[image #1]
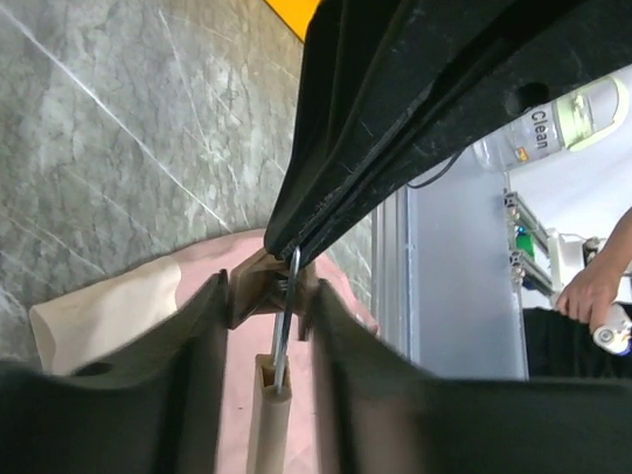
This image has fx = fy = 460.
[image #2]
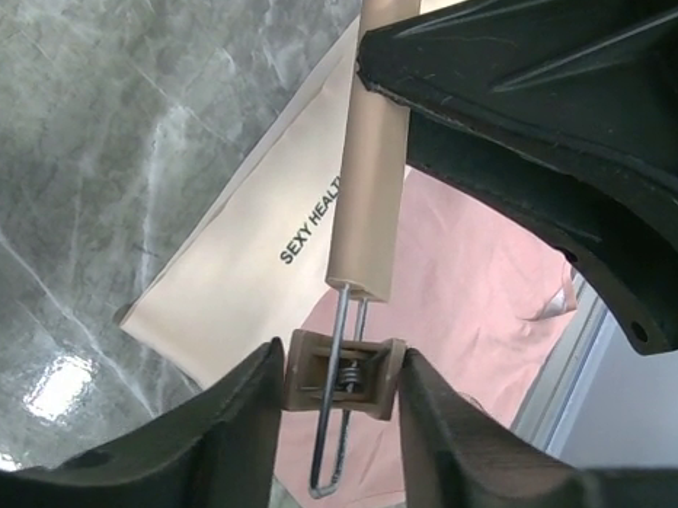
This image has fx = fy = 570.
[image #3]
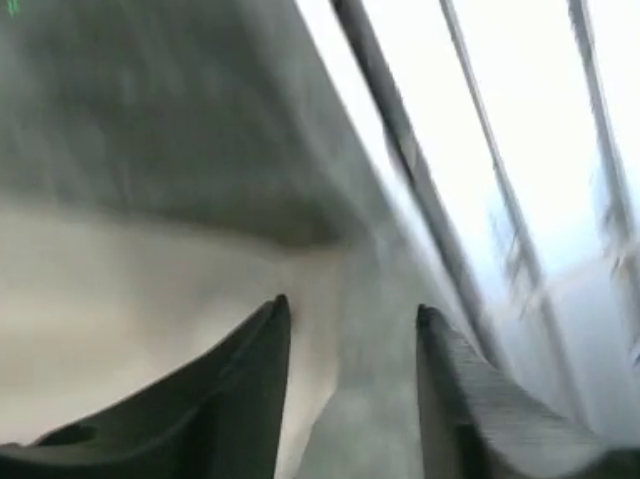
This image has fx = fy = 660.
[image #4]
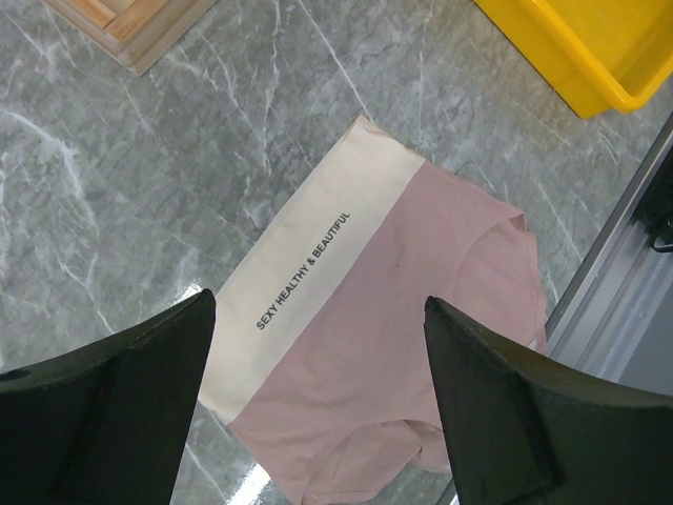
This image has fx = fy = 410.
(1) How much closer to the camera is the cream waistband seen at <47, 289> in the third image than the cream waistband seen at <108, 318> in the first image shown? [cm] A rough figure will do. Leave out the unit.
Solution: 7
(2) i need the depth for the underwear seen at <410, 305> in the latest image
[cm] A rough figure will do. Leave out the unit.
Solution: 38
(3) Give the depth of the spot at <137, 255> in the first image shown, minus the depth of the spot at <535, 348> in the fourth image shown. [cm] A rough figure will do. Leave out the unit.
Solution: -15
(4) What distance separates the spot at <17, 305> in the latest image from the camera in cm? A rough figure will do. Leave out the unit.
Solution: 32
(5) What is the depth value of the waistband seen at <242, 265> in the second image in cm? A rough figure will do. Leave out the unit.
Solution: 28
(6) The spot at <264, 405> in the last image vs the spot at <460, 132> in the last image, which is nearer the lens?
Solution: spot at <264, 405> in the last image
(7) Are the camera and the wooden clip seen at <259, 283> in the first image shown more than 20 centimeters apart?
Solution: No.
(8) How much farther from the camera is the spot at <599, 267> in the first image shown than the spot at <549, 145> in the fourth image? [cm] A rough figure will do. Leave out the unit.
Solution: 41
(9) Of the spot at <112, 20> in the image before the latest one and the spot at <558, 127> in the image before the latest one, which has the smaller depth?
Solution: spot at <112, 20> in the image before the latest one
